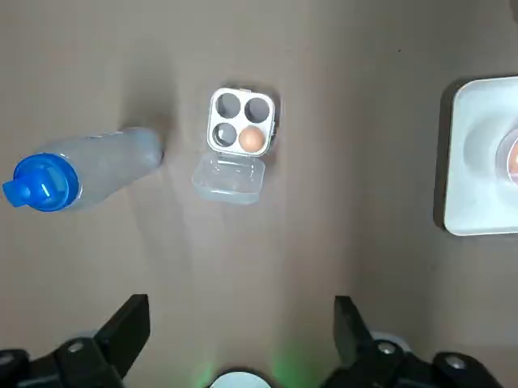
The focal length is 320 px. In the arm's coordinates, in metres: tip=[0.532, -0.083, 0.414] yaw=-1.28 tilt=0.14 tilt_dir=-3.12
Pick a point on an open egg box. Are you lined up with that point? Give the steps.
Open egg box: at (241, 121)
Where the gripper would land: (268, 166)
Gap right in the picture: about -0.041 m
Gap up in the picture: about 0.078 m
Picture right, in the arm's axes = (cos(yaw), sin(yaw)) = (cos(-1.28), sin(-1.28)) = (0.287, -0.958)
Picture up, in the arm's axes = (-sin(yaw), cos(yaw)) = (0.958, 0.287)
Move = gap right * picture right + gap up * picture up = -0.041 * (0.287, -0.958) + 0.078 * (0.958, 0.287) = (0.063, 0.062) m
New position = tip + move = (0.532, -0.083) + (0.063, 0.062) = (0.595, -0.021) m
Length of the move = sqrt(0.063^2 + 0.062^2) = 0.088 m
Lined up (within 0.02 m)? 0.088 >= 0.02, so no
